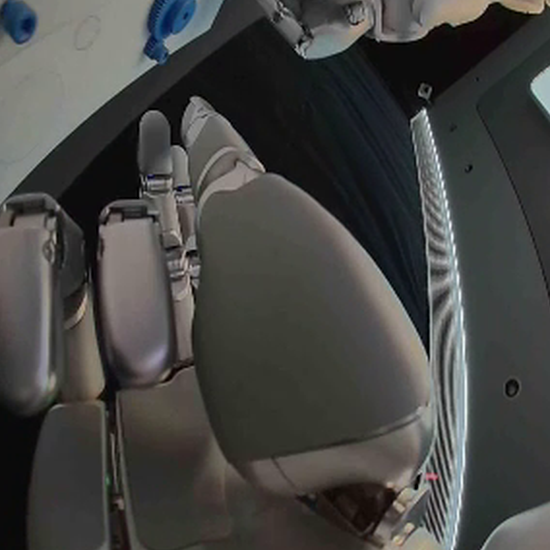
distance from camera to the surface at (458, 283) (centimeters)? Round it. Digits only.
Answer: 173
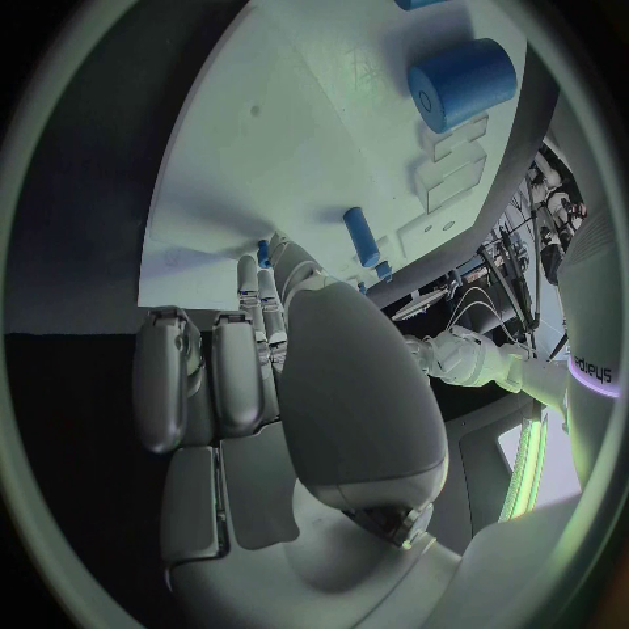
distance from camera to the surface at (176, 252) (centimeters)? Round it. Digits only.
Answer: 11
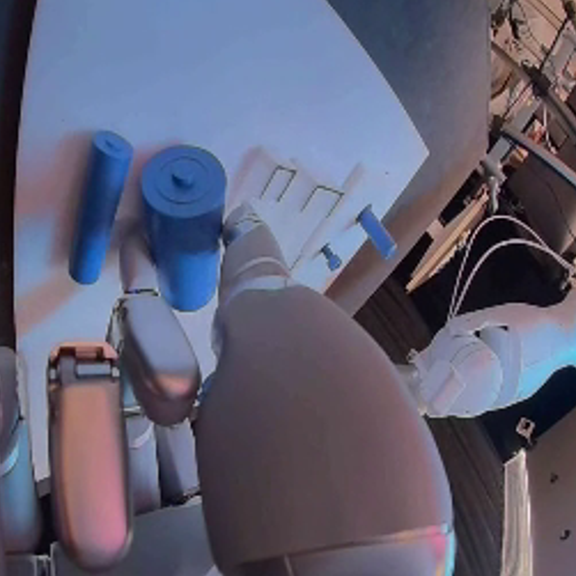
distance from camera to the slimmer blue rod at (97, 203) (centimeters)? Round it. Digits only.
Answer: 9
